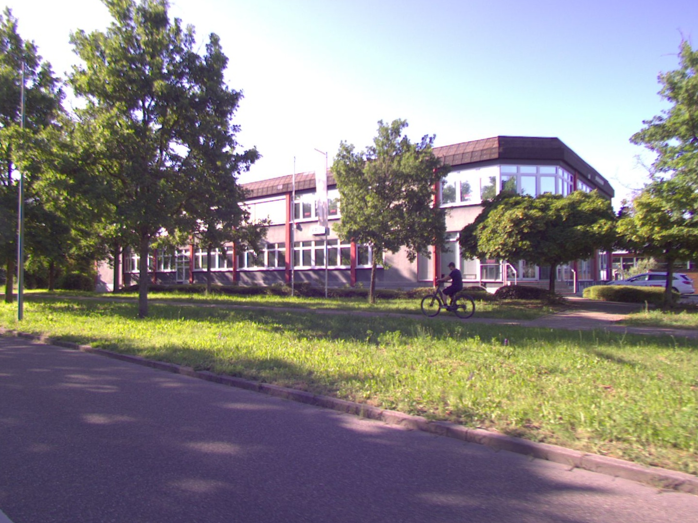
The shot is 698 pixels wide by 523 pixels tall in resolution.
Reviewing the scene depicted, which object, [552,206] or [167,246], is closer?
[552,206]

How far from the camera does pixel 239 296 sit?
1161 inches

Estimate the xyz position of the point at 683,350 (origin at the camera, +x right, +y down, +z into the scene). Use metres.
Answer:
(5.99, 1.56, 9.10)

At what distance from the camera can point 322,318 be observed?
1548 cm

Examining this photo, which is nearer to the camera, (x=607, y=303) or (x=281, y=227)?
(x=607, y=303)

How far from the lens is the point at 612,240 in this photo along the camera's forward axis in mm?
17838

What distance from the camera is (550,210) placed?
731 inches

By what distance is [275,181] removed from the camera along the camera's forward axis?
36801mm

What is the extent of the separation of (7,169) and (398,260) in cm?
2129

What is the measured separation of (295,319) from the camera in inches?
590

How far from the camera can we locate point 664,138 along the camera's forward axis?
15055 millimetres

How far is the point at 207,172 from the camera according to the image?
1478 cm

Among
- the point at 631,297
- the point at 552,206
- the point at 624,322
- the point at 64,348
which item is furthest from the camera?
the point at 631,297

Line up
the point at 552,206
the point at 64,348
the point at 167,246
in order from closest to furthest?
the point at 64,348, the point at 552,206, the point at 167,246

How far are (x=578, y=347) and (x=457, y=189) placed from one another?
1928 centimetres

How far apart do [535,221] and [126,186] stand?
45.7 feet

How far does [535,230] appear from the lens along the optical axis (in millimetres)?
17419

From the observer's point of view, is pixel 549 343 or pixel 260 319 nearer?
pixel 549 343

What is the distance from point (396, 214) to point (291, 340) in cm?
1197

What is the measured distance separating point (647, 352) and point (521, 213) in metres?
8.97

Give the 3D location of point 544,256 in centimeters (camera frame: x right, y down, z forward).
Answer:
(688, -16, 1766)

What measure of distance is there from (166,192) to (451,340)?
876 cm

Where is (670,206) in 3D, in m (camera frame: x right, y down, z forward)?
(10.31, -1.72, 16.32)
